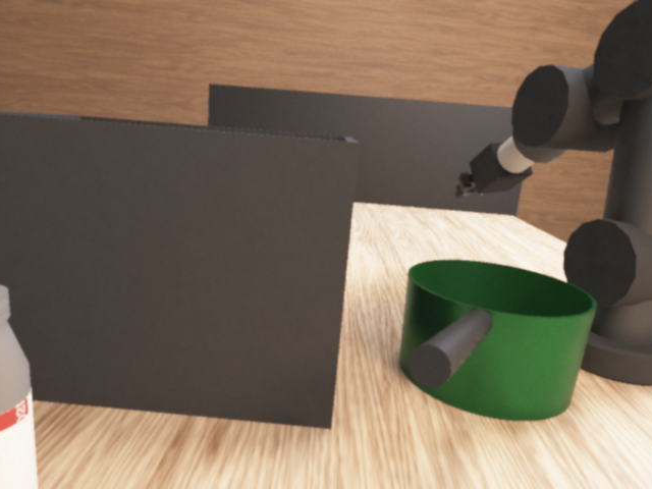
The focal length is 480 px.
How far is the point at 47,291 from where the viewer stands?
355mm

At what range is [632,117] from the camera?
19.17 inches

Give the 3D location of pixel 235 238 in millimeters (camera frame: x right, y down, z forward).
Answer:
(-65, -4, 342)

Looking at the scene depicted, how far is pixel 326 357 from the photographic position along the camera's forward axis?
362 millimetres

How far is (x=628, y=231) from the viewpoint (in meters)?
0.479

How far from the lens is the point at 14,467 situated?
0.788 ft

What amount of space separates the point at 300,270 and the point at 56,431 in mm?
211

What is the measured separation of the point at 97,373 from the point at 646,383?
51.4cm

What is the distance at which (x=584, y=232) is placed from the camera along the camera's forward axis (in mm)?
523

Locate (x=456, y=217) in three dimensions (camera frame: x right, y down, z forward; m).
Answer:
(0.387, -0.080, 1.435)

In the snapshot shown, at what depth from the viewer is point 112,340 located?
363mm

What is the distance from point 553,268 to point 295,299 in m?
0.742

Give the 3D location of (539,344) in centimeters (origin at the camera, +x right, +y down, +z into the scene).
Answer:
(17.2, 8.1, 39.3)

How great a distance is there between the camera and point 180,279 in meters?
0.351

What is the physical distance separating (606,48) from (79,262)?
53.4 cm

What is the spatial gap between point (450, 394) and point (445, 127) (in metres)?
1.210

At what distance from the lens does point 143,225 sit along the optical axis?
342 mm
